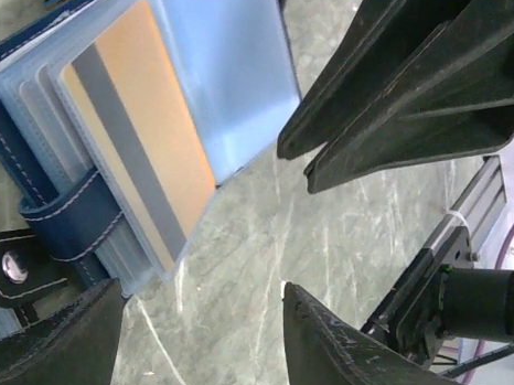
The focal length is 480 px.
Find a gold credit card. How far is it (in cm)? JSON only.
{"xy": [120, 77], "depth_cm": 15.3}
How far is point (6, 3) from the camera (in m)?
0.16
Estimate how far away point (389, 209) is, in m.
0.38
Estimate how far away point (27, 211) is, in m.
0.14
